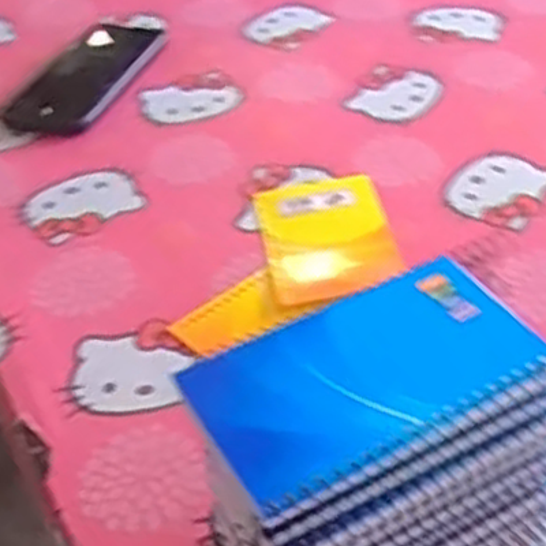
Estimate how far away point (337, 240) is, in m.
0.62
